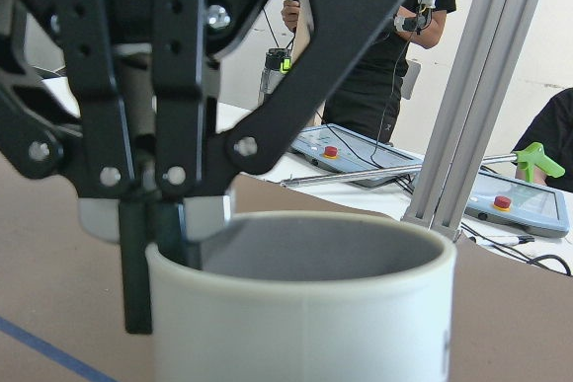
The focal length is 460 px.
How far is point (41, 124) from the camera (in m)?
0.122
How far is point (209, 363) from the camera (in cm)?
10.3
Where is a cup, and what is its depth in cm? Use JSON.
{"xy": [312, 312], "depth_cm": 9.4}
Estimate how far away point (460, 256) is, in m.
0.557
